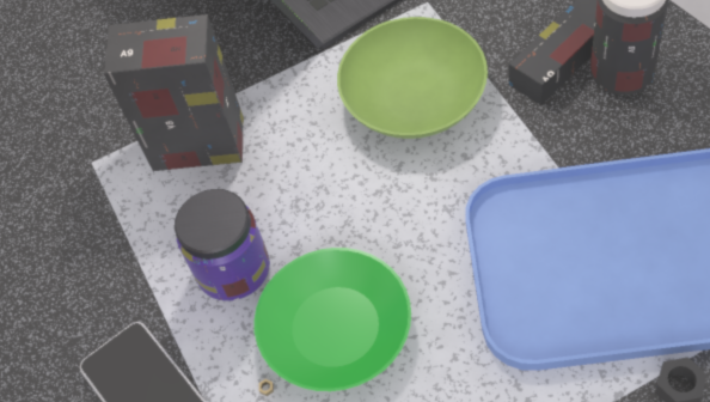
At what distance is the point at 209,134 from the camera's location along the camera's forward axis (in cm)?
108.7

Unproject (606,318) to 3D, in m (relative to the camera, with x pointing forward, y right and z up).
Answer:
(0.983, 0.233, -0.109)

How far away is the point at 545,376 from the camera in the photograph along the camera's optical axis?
0.964 m

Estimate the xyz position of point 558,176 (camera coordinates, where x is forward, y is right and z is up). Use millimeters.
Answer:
(1067, 205, 25)

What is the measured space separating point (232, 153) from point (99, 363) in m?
0.252

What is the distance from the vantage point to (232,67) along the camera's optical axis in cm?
120.4

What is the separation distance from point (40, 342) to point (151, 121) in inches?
9.48

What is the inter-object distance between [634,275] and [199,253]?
16.01 inches

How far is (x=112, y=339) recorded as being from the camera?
3.375ft

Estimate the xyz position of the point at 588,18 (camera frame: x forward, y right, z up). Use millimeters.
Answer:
(1134, 250, 195)

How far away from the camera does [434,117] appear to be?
1127mm

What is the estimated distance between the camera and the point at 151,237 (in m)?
1.095

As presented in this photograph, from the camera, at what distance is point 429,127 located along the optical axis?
1.117m

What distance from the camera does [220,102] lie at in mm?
1044

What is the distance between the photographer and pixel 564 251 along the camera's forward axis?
102.5cm
